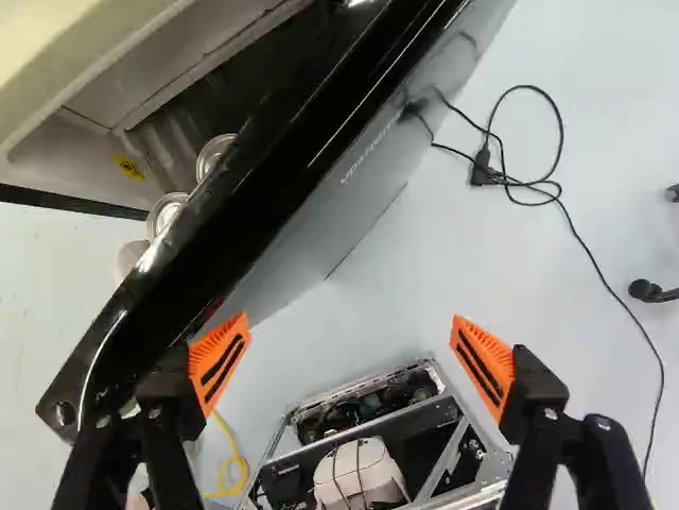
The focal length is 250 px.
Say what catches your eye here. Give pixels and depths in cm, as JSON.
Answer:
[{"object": "small dark block", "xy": [484, 170], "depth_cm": 86.7}]

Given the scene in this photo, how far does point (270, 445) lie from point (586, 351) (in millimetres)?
1110

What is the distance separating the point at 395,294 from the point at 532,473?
83.0 centimetres

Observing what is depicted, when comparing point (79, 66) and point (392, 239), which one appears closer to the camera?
point (79, 66)

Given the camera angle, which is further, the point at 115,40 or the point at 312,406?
the point at 312,406

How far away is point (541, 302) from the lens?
2.931 ft

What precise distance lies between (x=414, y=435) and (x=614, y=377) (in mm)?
869

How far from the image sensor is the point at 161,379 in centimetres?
11.2

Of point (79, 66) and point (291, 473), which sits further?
point (291, 473)

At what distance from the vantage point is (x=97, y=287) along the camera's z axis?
945mm

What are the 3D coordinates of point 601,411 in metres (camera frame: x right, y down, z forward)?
(0.926, 0.533, 0.899)

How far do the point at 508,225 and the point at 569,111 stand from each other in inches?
17.41

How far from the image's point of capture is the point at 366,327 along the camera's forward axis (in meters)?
0.914

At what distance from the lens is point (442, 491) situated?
1.296 ft

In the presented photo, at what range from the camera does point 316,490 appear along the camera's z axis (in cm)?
49.6

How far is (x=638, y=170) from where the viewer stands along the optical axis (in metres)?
0.847

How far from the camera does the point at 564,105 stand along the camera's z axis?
0.851m

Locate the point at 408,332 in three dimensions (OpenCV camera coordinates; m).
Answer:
(0.214, 0.235, 0.910)
